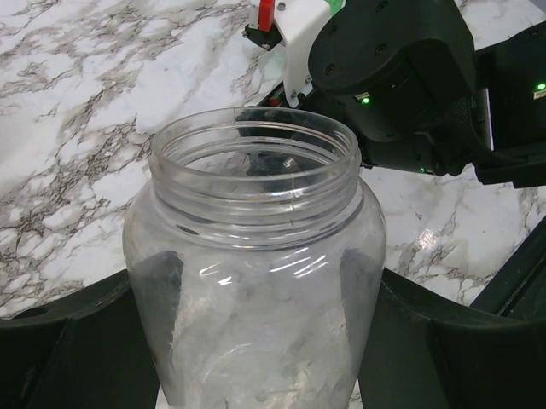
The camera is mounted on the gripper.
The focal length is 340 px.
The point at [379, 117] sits 18 centimetres from the camera.
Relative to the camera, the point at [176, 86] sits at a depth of 41 centimetres.
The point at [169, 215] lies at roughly 7 centimetres from the camera.
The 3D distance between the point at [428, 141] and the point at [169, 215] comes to 18 centimetres.
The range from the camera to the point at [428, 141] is 20 centimetres.
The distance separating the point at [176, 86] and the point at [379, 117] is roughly 31 centimetres.
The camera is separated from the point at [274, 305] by 7 centimetres.
